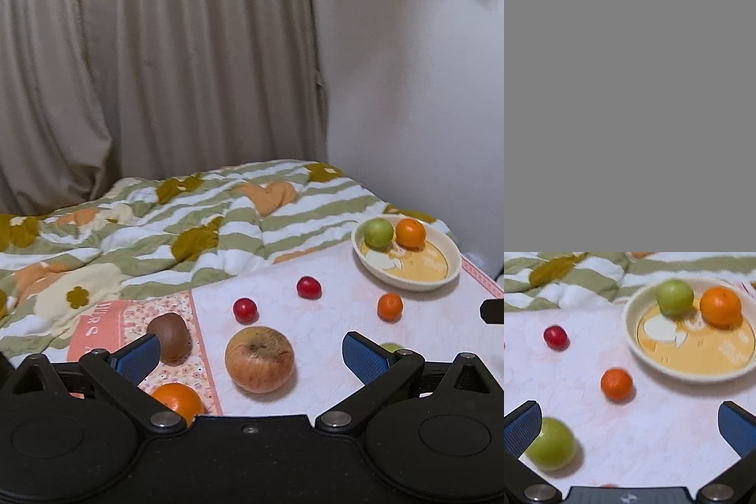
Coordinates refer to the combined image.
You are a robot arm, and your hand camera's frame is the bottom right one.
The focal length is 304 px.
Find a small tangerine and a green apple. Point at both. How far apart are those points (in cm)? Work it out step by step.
Small tangerine: pixel (618, 384), depth ≈ 32.8 cm
Green apple: pixel (675, 297), depth ≈ 41.0 cm
Offset across the image ≈ 12.9 cm
Depth offset = 41.0 - 32.8 = 8.2 cm
Straight-line distance = √(offset across the image² + depth offset²) = √(12.9² + 8.2²) = 15.3 cm
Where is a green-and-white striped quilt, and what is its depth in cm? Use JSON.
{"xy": [551, 262], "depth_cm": 88.5}
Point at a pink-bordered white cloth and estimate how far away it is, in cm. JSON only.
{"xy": [664, 432], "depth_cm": 30.8}
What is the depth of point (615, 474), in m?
0.276
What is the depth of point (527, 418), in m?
0.114
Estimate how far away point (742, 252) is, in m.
0.907
